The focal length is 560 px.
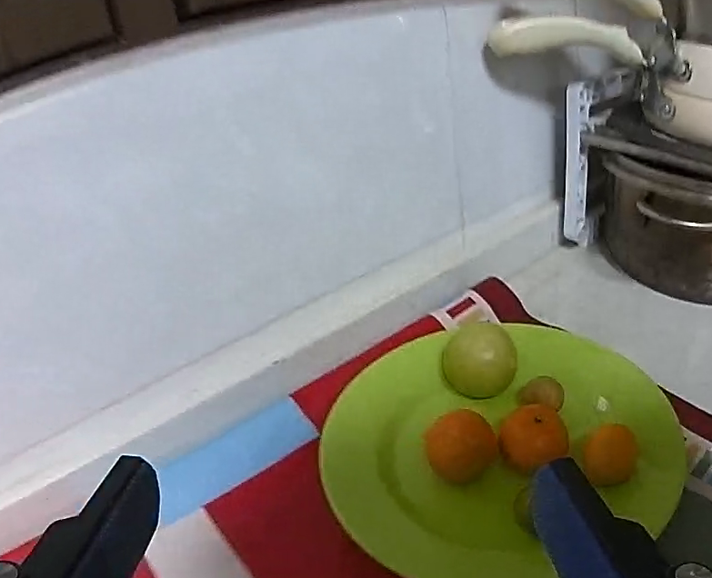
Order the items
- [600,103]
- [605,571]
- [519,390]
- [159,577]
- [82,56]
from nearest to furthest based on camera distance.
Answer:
1. [605,571]
2. [159,577]
3. [82,56]
4. [519,390]
5. [600,103]

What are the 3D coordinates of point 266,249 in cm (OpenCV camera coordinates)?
(-5.7, -2.5, 35.4)

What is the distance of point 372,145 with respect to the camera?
0.378 metres

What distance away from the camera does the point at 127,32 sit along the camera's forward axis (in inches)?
12.17

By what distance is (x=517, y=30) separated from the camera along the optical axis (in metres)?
0.374

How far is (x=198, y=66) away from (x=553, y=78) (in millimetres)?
341

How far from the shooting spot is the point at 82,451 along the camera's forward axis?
304 mm

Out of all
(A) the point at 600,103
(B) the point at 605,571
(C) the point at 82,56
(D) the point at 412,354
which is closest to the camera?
(B) the point at 605,571

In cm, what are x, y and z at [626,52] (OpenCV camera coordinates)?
(21.8, -19.2, 38.4)

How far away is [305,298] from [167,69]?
182 millimetres

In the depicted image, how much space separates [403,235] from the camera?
42.6 centimetres

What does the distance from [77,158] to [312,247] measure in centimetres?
16.8

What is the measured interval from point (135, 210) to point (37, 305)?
77 millimetres

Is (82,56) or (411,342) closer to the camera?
(82,56)

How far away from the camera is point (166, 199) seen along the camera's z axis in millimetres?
300

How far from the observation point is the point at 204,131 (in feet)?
0.984

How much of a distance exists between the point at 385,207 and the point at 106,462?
10.19 inches

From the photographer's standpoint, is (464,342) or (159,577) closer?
(159,577)

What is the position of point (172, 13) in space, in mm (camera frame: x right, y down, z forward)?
(-119, -182, 322)

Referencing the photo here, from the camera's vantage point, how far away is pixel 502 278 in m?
0.493

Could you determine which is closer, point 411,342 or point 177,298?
point 177,298

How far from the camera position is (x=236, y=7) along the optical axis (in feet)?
1.132

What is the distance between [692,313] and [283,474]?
14.12 inches
